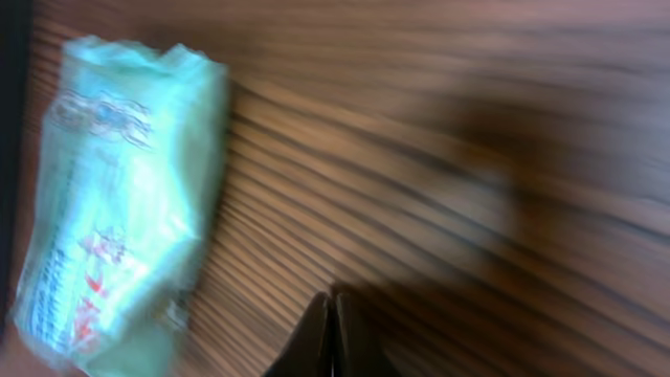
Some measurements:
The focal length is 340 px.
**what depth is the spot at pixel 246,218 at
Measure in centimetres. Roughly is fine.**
Around 12 cm

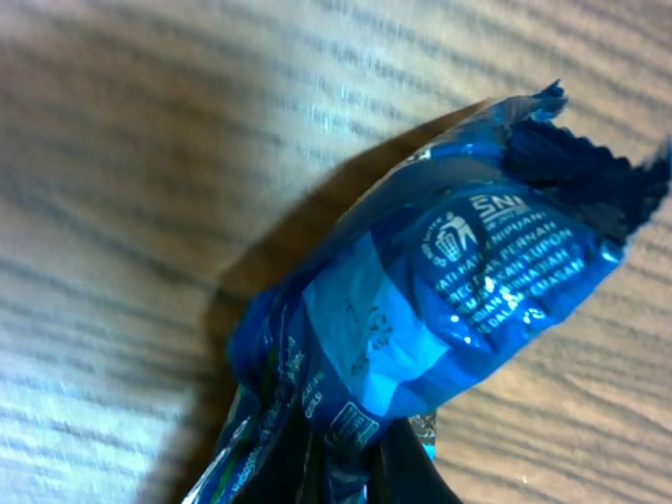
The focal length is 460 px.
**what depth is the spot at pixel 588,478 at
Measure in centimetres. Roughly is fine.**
Around 15 cm

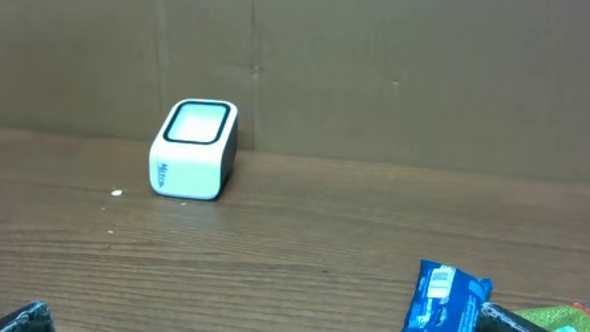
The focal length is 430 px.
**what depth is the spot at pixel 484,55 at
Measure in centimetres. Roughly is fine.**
Around 55 cm

